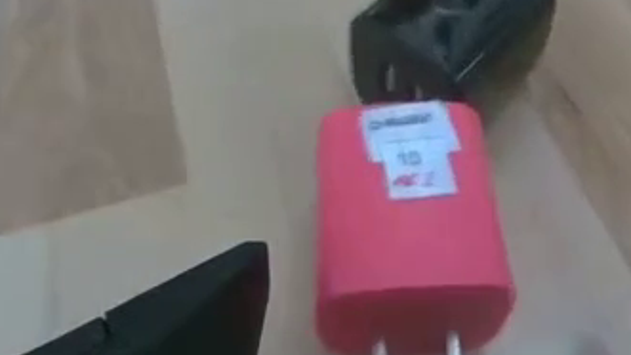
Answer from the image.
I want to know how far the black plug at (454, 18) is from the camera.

approximately 130 mm

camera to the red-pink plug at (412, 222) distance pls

approximately 102 mm

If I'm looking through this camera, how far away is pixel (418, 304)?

approximately 101 mm

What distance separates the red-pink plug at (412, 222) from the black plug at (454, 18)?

approximately 52 mm

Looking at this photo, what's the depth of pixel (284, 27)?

approximately 177 mm

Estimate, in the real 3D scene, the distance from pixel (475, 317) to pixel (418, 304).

approximately 12 mm

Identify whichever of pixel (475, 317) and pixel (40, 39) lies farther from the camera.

pixel (40, 39)

